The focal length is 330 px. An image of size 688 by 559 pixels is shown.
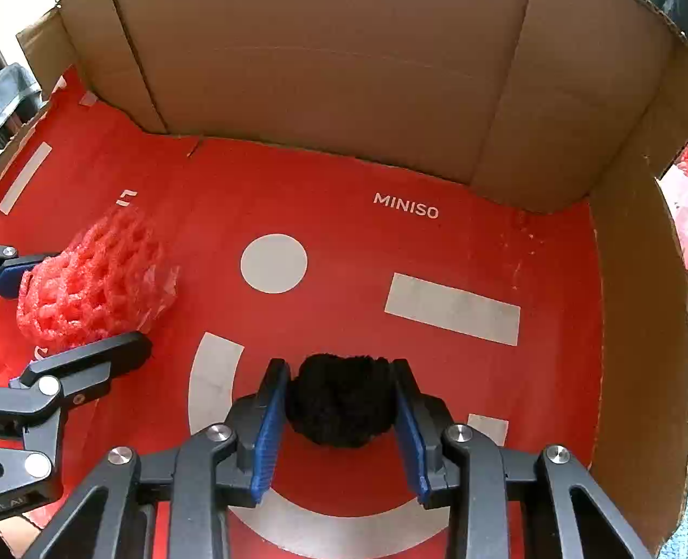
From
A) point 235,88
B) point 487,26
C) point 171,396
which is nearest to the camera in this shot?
point 487,26

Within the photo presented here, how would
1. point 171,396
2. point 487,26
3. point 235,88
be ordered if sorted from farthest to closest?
point 235,88, point 171,396, point 487,26

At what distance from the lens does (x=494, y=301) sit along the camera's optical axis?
15.1cm

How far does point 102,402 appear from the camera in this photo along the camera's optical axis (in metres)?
0.12

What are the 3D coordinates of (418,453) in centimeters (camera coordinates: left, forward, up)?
(-1.8, 7.0, -4.1)

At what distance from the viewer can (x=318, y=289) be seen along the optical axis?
6.02 inches

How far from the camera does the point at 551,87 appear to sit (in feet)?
0.34

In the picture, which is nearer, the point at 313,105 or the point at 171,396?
the point at 171,396

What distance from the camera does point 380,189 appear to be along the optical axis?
0.18 meters

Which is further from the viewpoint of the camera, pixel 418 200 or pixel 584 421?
pixel 418 200

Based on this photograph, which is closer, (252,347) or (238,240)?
(252,347)

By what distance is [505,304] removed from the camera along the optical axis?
0.15m

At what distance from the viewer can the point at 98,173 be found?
182 mm

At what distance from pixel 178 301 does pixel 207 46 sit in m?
0.14

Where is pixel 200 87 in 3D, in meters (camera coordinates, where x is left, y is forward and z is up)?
(0.085, 0.164, 0.116)

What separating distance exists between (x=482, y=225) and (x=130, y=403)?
0.20 meters

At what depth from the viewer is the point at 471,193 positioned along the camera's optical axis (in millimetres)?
177

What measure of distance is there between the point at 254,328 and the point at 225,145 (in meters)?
0.13

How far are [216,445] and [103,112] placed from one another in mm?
251

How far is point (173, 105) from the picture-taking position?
0.596 feet

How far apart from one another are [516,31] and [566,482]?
5.81 inches

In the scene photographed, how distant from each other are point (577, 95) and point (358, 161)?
127 mm

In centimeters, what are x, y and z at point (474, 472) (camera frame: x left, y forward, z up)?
(-2.8, 6.0, -4.2)
